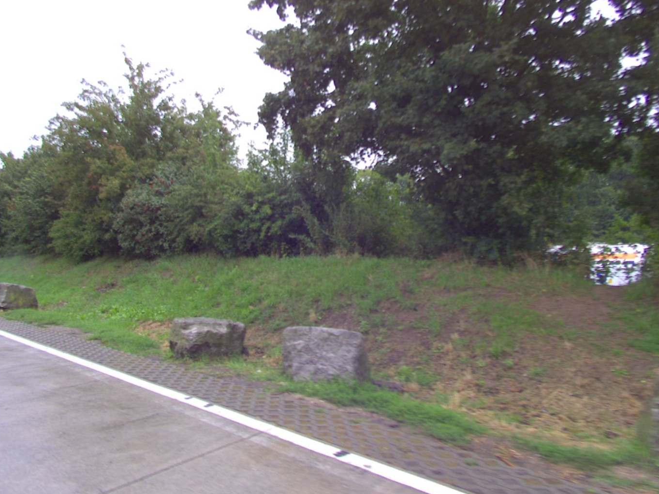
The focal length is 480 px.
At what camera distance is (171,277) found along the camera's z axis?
1309 centimetres

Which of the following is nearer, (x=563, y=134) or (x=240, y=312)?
(x=563, y=134)

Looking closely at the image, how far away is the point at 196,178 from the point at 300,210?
3.67 metres

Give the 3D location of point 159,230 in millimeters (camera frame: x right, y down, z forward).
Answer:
(-5445, -514, 15104)

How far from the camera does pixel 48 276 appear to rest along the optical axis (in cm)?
1823

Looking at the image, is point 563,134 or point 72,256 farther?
point 72,256

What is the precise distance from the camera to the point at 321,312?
8.79 metres

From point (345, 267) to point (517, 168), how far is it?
12.2 ft

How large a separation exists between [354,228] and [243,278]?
9.77 ft

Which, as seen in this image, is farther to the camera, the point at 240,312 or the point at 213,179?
the point at 213,179

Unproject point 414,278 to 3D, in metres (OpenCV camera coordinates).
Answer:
(1.47, 0.54, 8.58)

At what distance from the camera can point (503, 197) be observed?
834 cm

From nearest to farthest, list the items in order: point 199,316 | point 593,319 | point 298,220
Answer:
1. point 593,319
2. point 199,316
3. point 298,220

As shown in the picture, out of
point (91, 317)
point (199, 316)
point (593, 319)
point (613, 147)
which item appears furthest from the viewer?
point (91, 317)

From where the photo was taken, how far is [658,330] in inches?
252

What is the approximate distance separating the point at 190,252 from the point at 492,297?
33.8 ft

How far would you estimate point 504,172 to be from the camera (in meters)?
8.11

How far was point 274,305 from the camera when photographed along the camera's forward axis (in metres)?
9.49

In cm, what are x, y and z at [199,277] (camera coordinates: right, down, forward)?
(-339, 77, 1235)

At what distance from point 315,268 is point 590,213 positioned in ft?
17.0

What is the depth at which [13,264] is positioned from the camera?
2232 cm

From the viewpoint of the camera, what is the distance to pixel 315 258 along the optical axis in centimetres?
1117

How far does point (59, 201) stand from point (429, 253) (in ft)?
56.5
